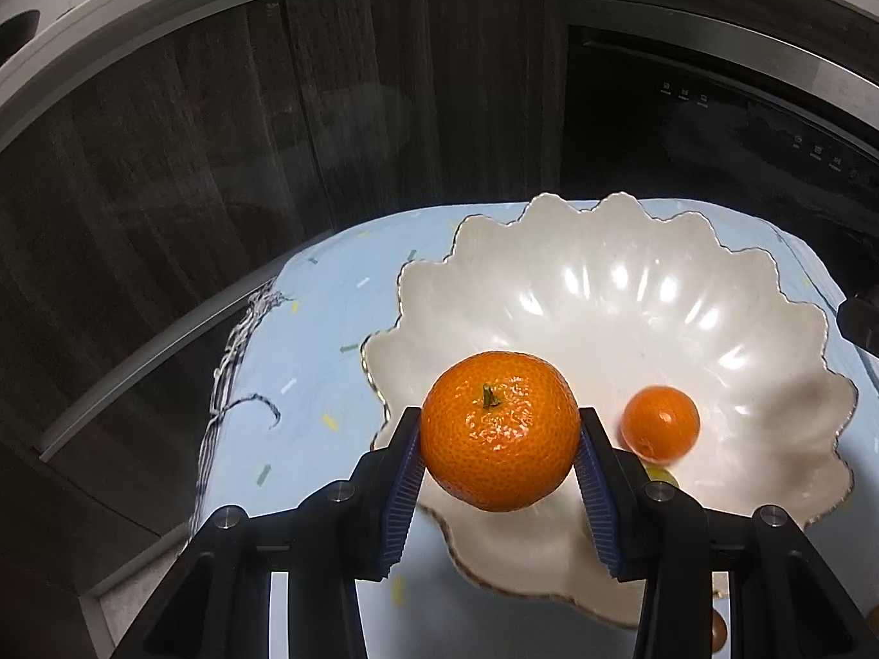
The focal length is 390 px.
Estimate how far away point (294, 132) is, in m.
0.363
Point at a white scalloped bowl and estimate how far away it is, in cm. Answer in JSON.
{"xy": [630, 301], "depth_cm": 28.9}
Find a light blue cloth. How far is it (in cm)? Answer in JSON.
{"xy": [462, 646], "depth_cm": 14.6}
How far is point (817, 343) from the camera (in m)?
0.194
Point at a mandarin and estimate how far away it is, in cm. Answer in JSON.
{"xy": [501, 425], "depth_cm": 9.2}
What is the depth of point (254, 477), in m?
0.202
